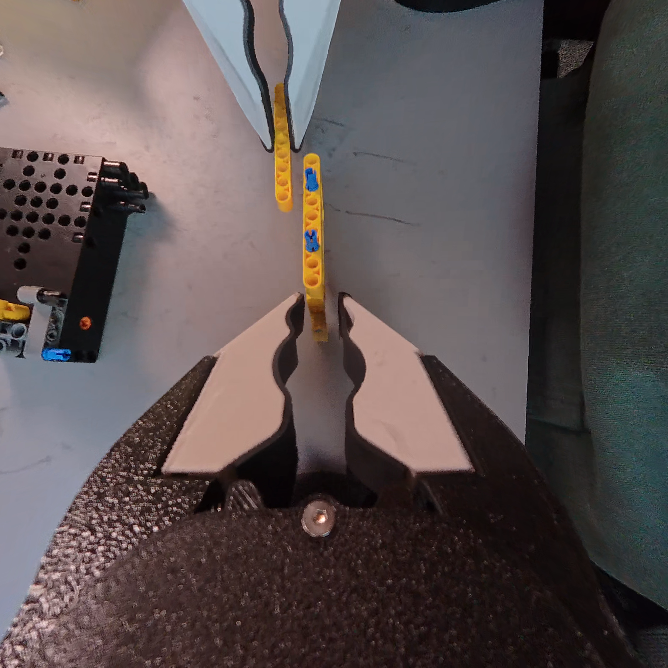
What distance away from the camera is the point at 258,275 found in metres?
0.166

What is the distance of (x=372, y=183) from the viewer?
0.566 feet

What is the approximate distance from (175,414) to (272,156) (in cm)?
16.0

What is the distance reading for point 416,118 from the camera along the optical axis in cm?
17.7

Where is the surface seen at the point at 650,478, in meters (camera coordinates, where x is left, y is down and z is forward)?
(-0.129, 0.059, 0.126)

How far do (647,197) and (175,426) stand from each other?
182 millimetres

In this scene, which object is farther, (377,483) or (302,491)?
(302,491)

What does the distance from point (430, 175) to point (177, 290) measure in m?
0.159

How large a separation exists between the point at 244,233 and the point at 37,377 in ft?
0.446

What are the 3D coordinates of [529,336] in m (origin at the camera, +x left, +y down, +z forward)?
(-0.108, 0.001, 0.167)

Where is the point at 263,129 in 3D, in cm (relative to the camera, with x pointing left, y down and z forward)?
(3.5, -10.1, 14.4)

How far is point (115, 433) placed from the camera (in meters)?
0.155

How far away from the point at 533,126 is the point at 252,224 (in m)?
0.175

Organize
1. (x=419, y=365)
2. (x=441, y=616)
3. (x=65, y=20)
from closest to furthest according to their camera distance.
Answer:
(x=441, y=616), (x=419, y=365), (x=65, y=20)

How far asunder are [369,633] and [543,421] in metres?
0.163

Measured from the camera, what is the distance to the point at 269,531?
5.0cm

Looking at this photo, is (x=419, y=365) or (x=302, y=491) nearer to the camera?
(x=419, y=365)

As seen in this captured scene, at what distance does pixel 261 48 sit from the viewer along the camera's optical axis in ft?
0.595

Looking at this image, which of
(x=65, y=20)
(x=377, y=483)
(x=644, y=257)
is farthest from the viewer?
(x=65, y=20)

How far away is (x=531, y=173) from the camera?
173 mm

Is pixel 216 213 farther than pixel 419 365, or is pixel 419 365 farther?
pixel 216 213

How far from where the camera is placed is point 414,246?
168mm

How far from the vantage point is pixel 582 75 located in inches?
7.29
